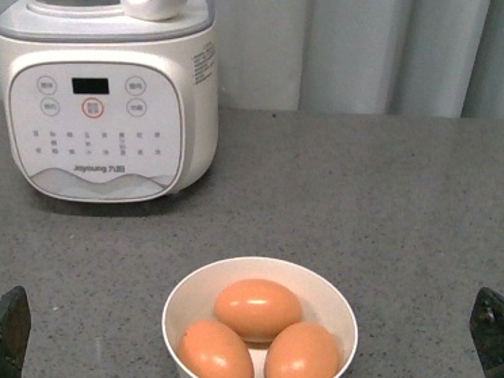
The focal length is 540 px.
Operator: How far forward of the tool tip is the egg @ (212, 350), along the tool axis? Round it.
Robot: 15 cm
Operator: I'd like to know the vertical offset, gripper frame, from my fingers' line to the egg @ (212, 350). Round it.
Robot: 17 cm down
